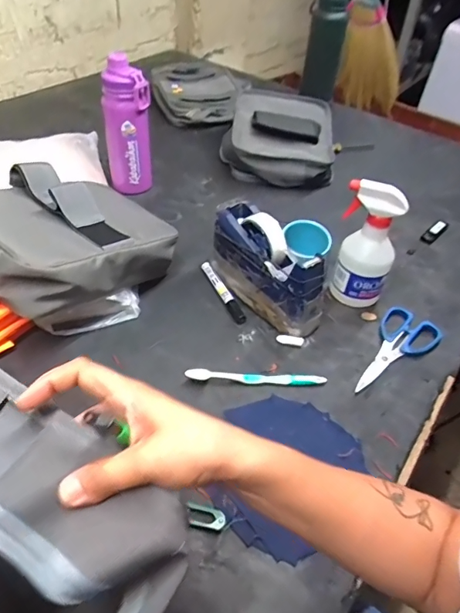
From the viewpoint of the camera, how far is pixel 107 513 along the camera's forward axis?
0.879 ft

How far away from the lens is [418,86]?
2074 millimetres

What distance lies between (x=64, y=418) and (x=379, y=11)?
1934 millimetres

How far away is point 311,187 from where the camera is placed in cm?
90.8

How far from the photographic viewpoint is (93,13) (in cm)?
126.1

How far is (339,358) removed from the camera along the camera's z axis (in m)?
0.609

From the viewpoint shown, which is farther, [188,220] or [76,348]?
[188,220]

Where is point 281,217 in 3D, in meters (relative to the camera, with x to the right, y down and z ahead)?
(0.111, -0.193, 0.963)

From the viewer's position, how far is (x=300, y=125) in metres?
0.935

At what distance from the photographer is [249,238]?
2.096ft

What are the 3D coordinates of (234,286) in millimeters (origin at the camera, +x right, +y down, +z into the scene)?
(7, -30, 685)

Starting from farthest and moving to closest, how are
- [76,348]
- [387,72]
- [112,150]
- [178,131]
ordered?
[387,72], [178,131], [112,150], [76,348]

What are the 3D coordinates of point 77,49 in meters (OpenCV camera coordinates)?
(-0.437, -0.738, 1.277)

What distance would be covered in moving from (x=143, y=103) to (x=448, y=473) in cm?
136.6

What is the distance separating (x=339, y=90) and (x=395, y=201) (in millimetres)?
1488

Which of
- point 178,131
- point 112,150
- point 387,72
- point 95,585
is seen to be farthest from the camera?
point 387,72

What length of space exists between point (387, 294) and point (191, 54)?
121.6 centimetres

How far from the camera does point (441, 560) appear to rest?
1.051 feet

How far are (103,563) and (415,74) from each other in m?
2.425

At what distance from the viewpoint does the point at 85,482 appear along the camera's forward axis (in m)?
0.266

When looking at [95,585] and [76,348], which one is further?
[76,348]

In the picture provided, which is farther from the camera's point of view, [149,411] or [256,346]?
[256,346]

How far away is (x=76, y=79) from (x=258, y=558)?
1.353m
